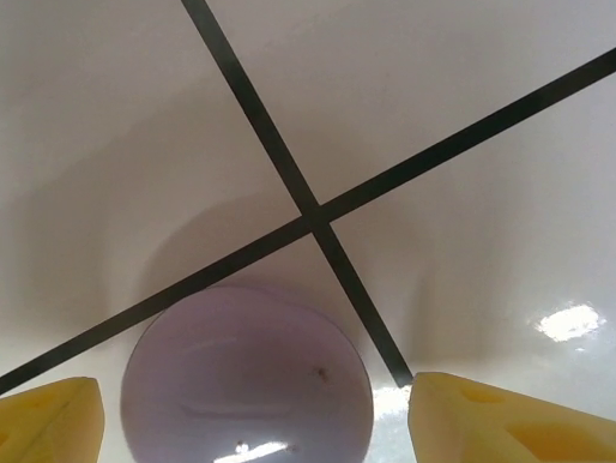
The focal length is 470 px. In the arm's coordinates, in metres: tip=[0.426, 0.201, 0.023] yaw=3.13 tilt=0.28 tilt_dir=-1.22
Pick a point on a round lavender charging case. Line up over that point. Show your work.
Round lavender charging case: at (248, 396)
Where the gripper would land: (254, 399)
Error right in the picture ≈ 0.000 m
Error up in the picture ≈ 0.007 m
Picture right, in the arm's axes = (cos(yaw), sin(yaw)) = (cos(3.13), sin(3.13)) = (-1.000, 0.012)
Picture up, in the arm's axes = (-sin(yaw), cos(yaw)) = (-0.012, -1.000)
Move = error right * picture right + error up * picture up = 0.000 * (-1.000, 0.012) + 0.007 * (-0.012, -1.000) = (0.000, -0.007) m
New position = tip + move = (0.426, 0.201) + (0.000, -0.007) = (0.426, 0.194) m
Length of the move = sqrt(0.000^2 + (-0.007)^2) = 0.007 m
Lined up before moving (within 0.02 m)? 0.007 < 0.02, so yes
